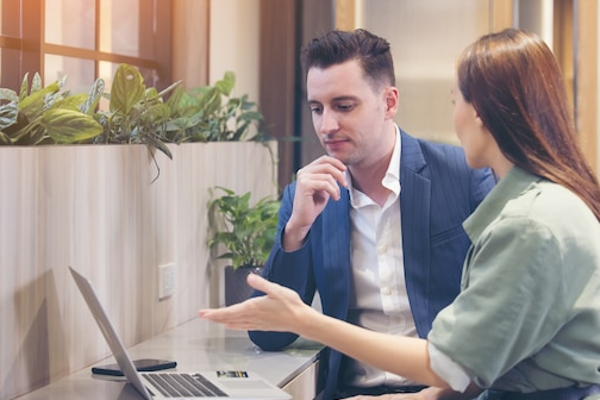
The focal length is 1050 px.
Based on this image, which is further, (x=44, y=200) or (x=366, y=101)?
(x=366, y=101)

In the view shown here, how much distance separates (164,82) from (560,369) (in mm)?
1902

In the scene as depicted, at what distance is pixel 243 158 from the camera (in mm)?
3154

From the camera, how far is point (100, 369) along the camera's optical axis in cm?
209

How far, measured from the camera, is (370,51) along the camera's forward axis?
2.51 m

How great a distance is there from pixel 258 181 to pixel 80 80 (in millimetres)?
792

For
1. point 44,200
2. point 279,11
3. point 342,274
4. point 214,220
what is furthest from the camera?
point 279,11

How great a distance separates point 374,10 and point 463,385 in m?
2.02

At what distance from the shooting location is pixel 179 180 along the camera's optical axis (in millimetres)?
2636

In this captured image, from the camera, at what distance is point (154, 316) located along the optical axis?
250 centimetres

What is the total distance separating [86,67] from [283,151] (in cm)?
113

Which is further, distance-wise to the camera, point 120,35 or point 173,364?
point 120,35

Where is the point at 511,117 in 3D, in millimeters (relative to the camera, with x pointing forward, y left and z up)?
(1703, -345, 135)

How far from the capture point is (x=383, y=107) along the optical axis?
2532 mm

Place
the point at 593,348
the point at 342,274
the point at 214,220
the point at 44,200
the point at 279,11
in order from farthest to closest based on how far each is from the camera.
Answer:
the point at 279,11
the point at 214,220
the point at 342,274
the point at 44,200
the point at 593,348

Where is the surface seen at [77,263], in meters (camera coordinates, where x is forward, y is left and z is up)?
(2.10, 0.44, -0.13)

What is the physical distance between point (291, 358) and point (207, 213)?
2.27 feet

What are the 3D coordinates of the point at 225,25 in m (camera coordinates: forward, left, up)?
(3.45, 0.24, 0.57)

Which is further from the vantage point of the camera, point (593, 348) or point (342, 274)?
point (342, 274)

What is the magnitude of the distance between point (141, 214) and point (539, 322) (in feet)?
3.61

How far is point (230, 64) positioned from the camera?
11.4 feet

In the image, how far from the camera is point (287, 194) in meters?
2.49

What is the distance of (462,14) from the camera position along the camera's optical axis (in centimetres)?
343
